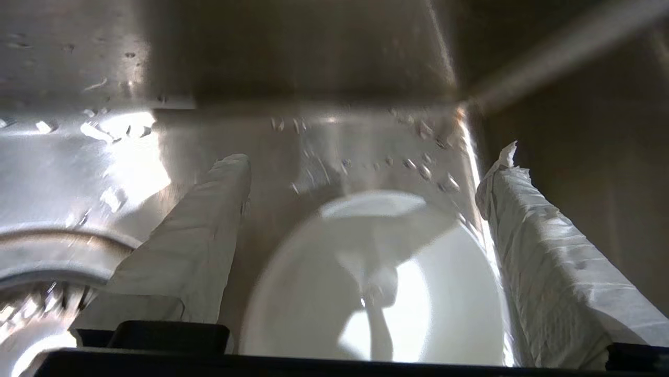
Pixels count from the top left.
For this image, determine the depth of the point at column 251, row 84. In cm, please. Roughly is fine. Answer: Approx. 20 centimetres.
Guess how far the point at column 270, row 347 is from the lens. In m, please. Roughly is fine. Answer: Approx. 0.18 metres.
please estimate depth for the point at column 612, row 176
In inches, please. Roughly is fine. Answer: Approx. 7 inches.
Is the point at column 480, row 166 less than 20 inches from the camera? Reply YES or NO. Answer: YES.
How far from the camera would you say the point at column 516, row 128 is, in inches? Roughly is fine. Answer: Approx. 9 inches.
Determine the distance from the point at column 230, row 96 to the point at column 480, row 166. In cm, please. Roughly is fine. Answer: Approx. 19 centimetres.
